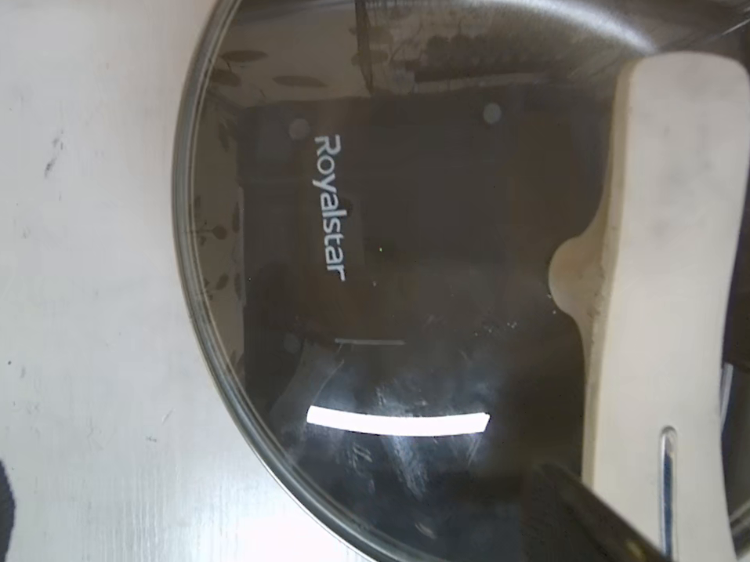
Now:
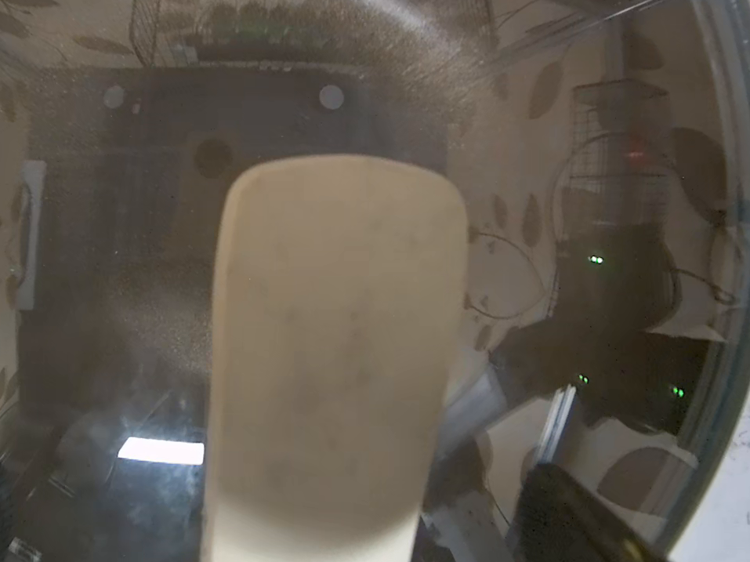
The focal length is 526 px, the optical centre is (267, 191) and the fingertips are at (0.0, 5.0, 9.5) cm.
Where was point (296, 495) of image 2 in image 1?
[669, 242]
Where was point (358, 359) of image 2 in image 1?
[704, 155]
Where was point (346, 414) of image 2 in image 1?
[699, 188]
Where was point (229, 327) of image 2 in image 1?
[632, 145]
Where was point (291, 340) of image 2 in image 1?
[666, 146]
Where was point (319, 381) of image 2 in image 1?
[684, 168]
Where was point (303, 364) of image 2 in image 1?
[675, 158]
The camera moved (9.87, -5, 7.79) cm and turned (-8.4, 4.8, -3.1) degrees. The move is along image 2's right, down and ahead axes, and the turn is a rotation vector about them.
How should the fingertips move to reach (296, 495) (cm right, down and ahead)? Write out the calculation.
In image 1: (669, 242)
Lens distortion: small
With the camera's turn undone = (669, 242) rotated by (8.4, -4.8, 3.1) degrees = (600, 183)
Shift in y = 183 - 495 = -312 px
Pixels from centre = 183 - 191 = -8 px
Depth = (focal length * move down - pixels from centre * move ahead) / shift = (526 * (-5) - (-8) * 7.79) / (-312) = (-2630 - (-62.32)) / (-312) = -2567.68 / (-312) = 8.2 cm
Right of the camera ~ 0.5 cm
Down from the camera ~ 4.5 cm
Offset = (right, down, depth) - fingertips = (0.5, 4.5, 8.2) - (0.0, 5.0, 9.5) = (0.5, -0.5, -1.3) cm
Would closing now pinch that exact spot? maybe
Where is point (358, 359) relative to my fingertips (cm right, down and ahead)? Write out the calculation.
In image 1: (704, 155)
Lens distortion: small
With the camera's turn undone = (704, 155) rotated by (8.4, -4.8, 3.1) degrees = (644, 103)
Shift in x = 644 - 358 = 286 px
Pixels from centre = 644 - 267 = 377 px
Depth = (focal length * move right - pixels from centre * move ahead) / shift = (526 * 9.87 - 377 * 7.79) / 286 = (5191.62 - 2936.83) / 286 = 2254.79 / 286 = 7.9 cm
Right of the camera = (x - centre x) * depth / focal length = (358 - 267) * 7.9 / 526 = 1.4 cm
Down from the camera = (y - centre y) * depth / focal length = (359 - 191) * 7.9 / 526 = 2.5 cm
Offset = (right, down, depth) - fingertips = (1.4, 2.5, 7.9) - (0.0, 5.0, 9.5) = (1.4, -2.5, -1.6) cm
Would closing now pinch that exact spot? no
